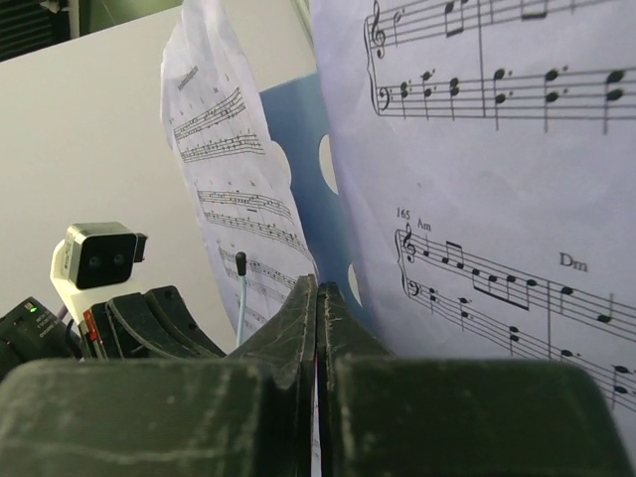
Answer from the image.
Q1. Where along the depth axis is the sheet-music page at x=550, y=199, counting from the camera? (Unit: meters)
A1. Around 0.074 meters.

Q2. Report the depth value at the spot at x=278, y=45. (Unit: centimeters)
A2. Around 76.2 centimeters.

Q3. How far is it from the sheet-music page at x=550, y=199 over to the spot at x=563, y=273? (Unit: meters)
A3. Around 0.014 meters.

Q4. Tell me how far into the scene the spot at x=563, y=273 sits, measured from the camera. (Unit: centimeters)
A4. Around 7.6 centimeters.

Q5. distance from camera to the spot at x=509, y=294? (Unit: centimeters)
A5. Around 8.9 centimeters.

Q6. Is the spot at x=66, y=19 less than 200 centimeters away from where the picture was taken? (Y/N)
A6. N.

